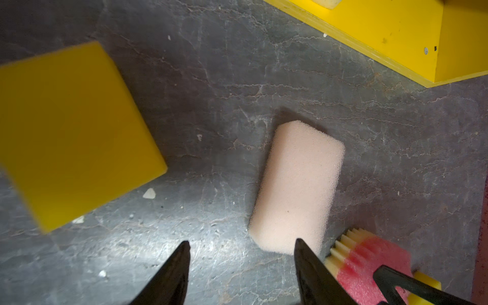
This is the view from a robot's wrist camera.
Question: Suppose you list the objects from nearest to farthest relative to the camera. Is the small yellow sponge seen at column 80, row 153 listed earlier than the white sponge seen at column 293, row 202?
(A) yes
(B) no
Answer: (A) yes

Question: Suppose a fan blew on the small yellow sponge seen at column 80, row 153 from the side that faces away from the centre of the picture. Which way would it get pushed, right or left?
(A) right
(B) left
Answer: (A) right

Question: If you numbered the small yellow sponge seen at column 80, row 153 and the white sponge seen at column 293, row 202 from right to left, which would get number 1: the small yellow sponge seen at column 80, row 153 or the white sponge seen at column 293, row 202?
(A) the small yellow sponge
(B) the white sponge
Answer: (B) the white sponge

